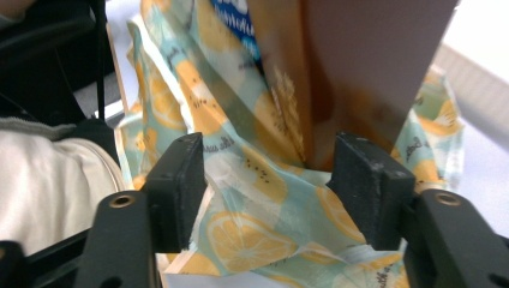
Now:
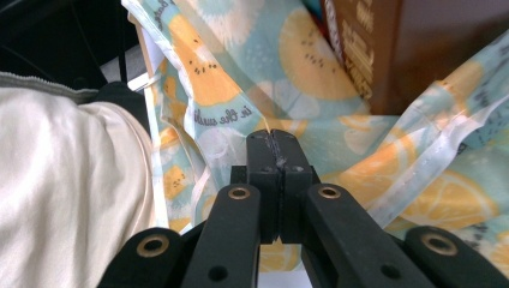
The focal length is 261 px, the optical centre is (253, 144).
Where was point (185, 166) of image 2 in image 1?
hidden
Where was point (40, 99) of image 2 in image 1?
[19, 141]
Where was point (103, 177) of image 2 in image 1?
[78, 216]
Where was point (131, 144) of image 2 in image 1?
[106, 184]
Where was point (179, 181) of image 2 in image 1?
hidden
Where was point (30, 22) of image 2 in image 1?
[11, 62]
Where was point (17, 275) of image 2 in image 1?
out of view
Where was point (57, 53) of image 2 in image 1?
[35, 89]
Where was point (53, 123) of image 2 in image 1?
[32, 166]
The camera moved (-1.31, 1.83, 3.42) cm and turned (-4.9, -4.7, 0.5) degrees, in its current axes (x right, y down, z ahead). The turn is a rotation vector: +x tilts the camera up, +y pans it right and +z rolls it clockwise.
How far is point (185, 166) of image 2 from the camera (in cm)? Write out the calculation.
Match in image 1: hidden, so can't triangulate
Depth by eye ≈ 19.2 cm
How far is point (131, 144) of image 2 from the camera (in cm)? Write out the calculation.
Match in image 1: (106, 184)
Lens distortion: small
With the camera's turn undone = (106, 184) rotated by (4.9, 4.7, -0.5) degrees = (134, 161)
Shift in y = 161 - 144 = 17 px
Pixels from centre = 161 - 144 = 17 px
Depth = (focal length · move down - pixels from centre · move ahead) / shift = (261 · 1.83 - 17 · 3.42) / 17 = (477.63 - 58.14) / 17 = 419.49 / 17 = 24.7 cm
